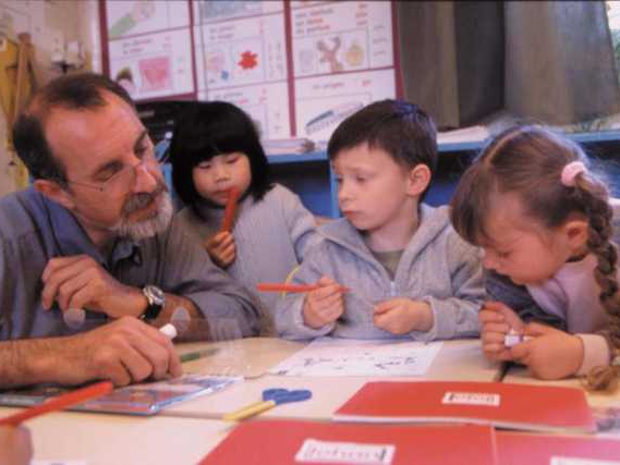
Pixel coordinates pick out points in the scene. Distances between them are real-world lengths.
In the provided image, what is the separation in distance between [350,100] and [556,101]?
0.69 metres

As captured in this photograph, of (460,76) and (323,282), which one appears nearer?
(323,282)

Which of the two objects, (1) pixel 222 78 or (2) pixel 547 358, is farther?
(1) pixel 222 78

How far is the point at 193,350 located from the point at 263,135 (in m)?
1.35

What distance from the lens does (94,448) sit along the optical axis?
69 cm

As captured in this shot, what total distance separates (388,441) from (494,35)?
172 cm

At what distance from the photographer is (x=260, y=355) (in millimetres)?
1143

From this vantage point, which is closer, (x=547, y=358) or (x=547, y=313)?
(x=547, y=358)

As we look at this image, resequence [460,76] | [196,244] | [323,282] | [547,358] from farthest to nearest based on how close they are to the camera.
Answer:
[460,76], [196,244], [323,282], [547,358]

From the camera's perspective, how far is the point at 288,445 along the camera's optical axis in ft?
2.07

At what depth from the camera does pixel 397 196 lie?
139 cm

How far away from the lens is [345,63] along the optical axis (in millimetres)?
2265

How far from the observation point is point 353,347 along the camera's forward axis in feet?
3.82

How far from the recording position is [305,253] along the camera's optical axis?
5.23ft

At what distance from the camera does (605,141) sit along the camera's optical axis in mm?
1694

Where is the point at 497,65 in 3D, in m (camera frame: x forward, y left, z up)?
(2.05, -0.61, 0.54)

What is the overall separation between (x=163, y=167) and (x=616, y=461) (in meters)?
1.27

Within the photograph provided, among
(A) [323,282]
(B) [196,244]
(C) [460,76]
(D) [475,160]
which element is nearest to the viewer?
(D) [475,160]

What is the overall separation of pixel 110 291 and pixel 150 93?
1105 millimetres

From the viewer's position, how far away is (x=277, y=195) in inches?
68.9

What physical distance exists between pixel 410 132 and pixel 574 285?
1.75 feet

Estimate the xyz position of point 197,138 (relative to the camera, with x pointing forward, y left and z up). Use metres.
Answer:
(1.71, 0.30, 0.25)

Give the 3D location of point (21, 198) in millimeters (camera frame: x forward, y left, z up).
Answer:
(1173, 532, 62)
